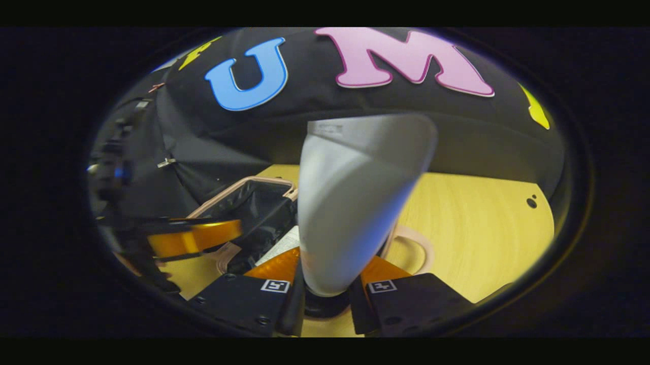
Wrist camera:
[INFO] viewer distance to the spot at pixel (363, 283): 7.8 centimetres
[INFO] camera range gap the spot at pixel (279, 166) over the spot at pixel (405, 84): 39.1 centimetres
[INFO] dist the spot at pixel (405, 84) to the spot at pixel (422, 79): 4.2 centimetres
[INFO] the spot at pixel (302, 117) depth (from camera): 39.1 centimetres
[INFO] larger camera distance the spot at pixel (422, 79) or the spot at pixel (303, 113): the spot at pixel (303, 113)
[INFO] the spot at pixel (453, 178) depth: 37.1 centimetres
